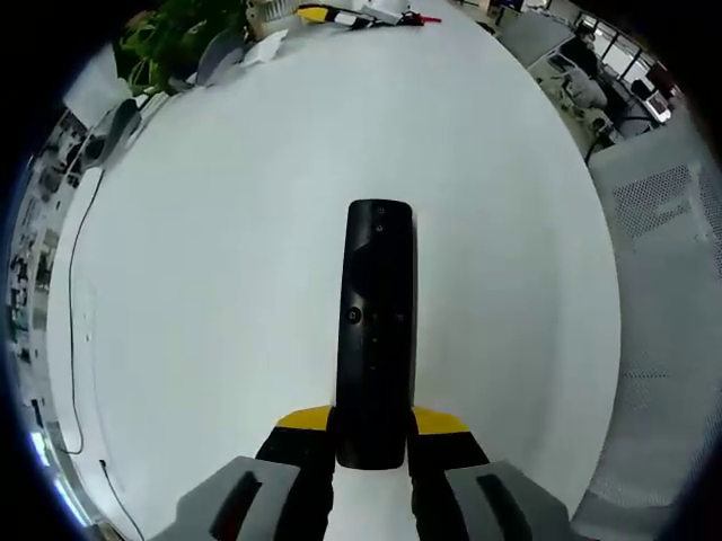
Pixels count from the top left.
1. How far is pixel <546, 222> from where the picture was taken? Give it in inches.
Roughly 5.7 inches.
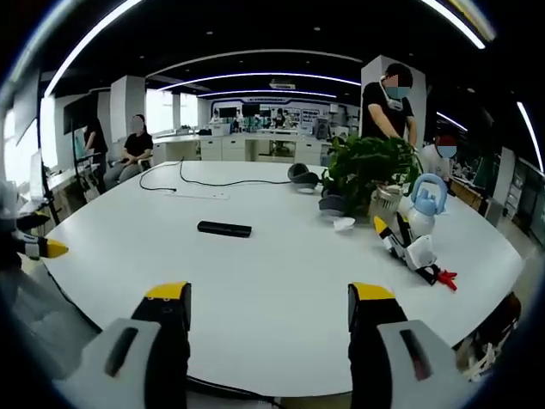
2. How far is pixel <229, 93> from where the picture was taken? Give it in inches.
Roughly 203.9 inches.
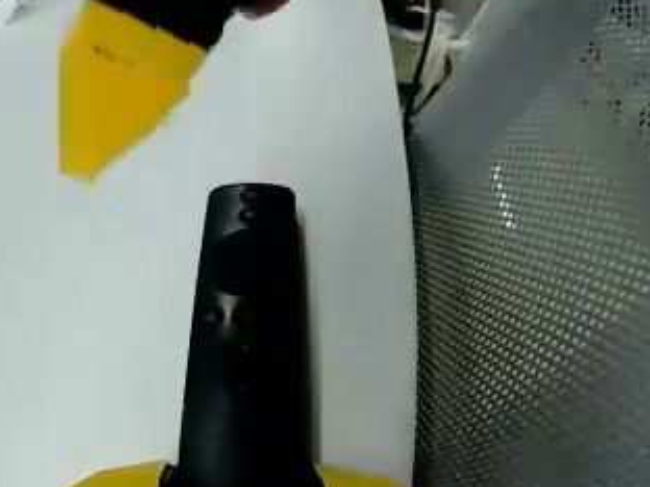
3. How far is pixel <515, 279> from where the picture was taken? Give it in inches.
Roughly 5.9 inches.
